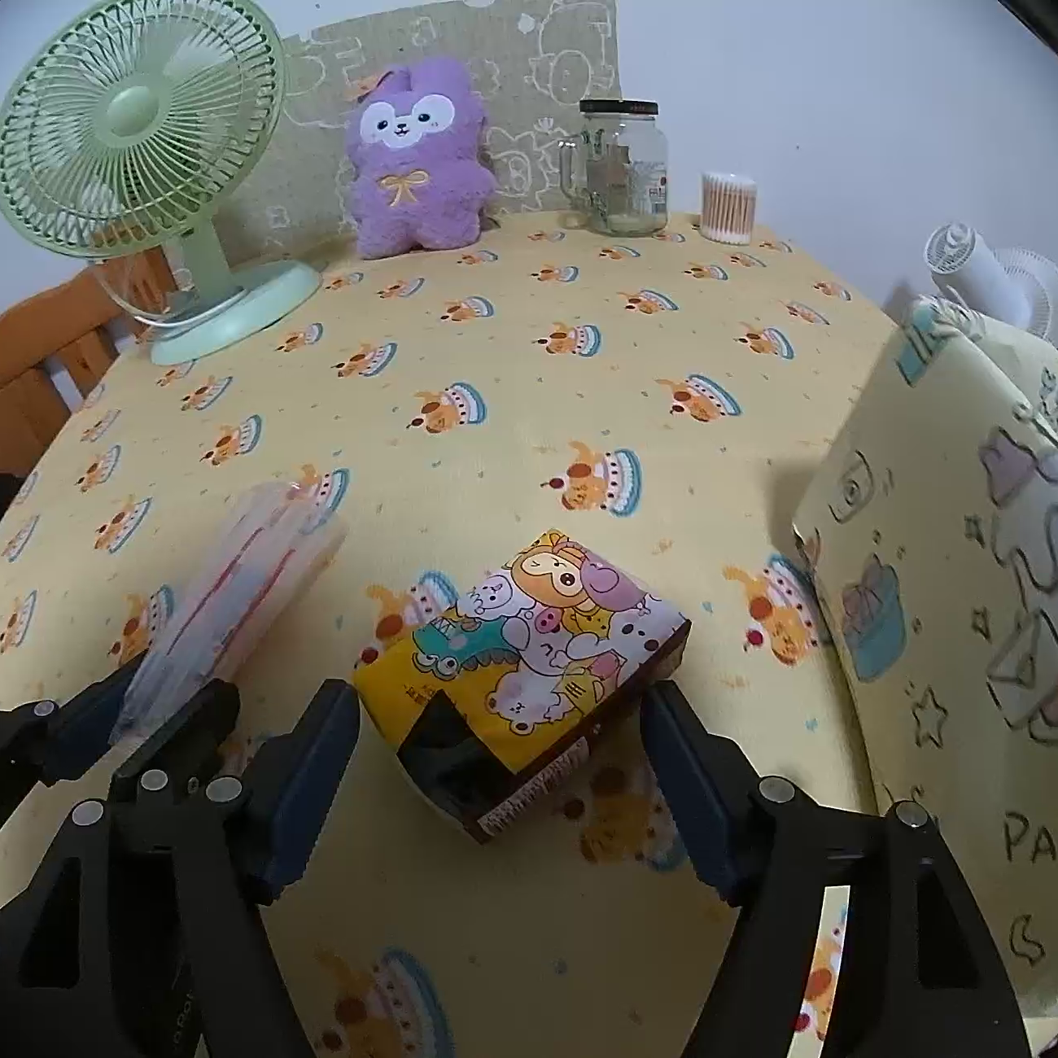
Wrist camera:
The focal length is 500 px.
Query: If the photo were flipped upside down, which of the purple plush toy or the cartoon-printed packet at (495, 699) would end up nearer the bottom edge?
Result: the purple plush toy
Query: A laser rangefinder at the camera fires one pulse that strikes both the purple plush toy and the cartoon-printed packet at (495, 699). Does the reflection off the purple plush toy come back later?
Result: yes
Query: Does the cartoon-printed packet at (495, 699) fall short of being as close to the camera as the purple plush toy?
Result: no
Query: Which of the cartoon-printed packet at (495, 699) or the purple plush toy sits with a smaller gap to the image's upper border?
Result: the purple plush toy
